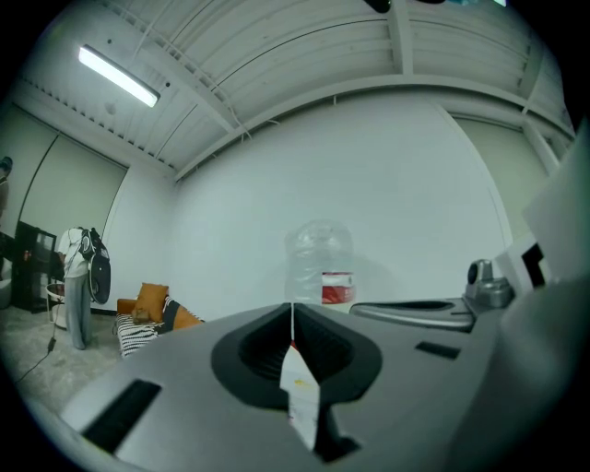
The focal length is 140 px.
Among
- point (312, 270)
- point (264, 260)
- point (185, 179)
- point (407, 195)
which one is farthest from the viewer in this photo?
point (185, 179)

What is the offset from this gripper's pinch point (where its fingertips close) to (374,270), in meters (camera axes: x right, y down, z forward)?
(0.369, 0.107, 0.487)

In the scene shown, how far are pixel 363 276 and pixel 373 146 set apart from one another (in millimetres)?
827

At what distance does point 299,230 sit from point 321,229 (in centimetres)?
8.2

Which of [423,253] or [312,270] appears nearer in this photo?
[312,270]

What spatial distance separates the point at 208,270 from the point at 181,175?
218.8cm

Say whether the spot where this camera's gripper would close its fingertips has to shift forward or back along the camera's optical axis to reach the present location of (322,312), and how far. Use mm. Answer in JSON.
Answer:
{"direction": "back", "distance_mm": 23}

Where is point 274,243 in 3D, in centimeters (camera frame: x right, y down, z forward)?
(-13.4, 4.6, 89.0)

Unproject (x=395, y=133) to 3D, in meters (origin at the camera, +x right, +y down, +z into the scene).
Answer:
(0.698, -0.718, 0.702)

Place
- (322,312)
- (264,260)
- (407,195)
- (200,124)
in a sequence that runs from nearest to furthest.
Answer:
1. (322,312)
2. (407,195)
3. (264,260)
4. (200,124)

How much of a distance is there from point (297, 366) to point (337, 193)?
914 mm

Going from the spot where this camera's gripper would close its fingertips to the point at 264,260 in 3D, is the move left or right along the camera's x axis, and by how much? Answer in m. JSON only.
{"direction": "left", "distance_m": 0.211}

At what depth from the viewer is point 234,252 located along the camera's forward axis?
103.3 cm

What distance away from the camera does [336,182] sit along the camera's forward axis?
807mm

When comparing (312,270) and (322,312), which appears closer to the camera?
(322,312)

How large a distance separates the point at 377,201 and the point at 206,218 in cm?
155.9

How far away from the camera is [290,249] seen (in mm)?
510

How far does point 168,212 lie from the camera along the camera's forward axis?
6.688 feet

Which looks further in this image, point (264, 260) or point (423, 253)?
point (264, 260)

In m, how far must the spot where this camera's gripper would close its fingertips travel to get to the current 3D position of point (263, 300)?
0.82

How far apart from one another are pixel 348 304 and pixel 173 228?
254.1 cm

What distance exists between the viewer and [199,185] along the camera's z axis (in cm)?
171.0

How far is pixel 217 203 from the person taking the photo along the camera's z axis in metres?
1.34

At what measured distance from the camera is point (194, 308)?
1103 millimetres

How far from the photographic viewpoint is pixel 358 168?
76.8 centimetres

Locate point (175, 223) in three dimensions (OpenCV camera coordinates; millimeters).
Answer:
(-1889, -211, 1803)

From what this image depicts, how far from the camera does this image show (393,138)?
2.307ft
